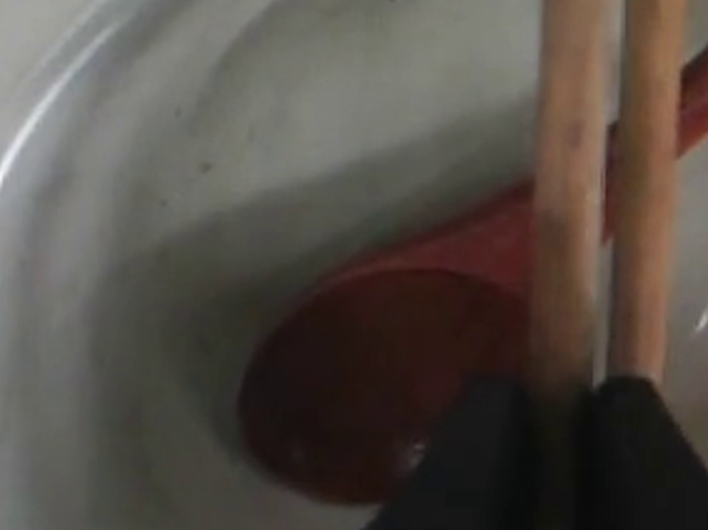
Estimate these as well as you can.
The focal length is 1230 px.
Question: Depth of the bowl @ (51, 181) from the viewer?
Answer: It's 13.4 cm away.

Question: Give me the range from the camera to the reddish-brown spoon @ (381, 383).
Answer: The reddish-brown spoon @ (381, 383) sits about 17.1 cm away.

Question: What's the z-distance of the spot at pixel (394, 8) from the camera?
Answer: Roughly 16.7 cm from the viewpoint.

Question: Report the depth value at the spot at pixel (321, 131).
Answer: About 17.4 cm from the camera.

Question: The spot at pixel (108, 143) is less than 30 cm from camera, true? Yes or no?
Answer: yes

